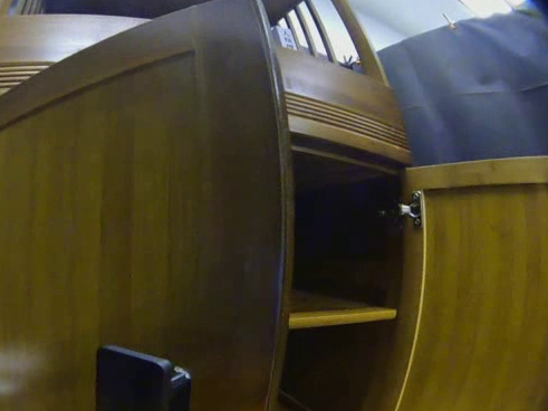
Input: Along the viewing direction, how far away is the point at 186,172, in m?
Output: 0.149 m
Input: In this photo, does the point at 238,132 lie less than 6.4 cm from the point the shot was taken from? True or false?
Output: false
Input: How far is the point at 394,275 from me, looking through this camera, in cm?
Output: 49.0 cm
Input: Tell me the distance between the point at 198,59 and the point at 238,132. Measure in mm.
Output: 50 mm
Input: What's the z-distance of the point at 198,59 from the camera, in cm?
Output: 15.5 cm
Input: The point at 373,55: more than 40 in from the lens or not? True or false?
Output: false
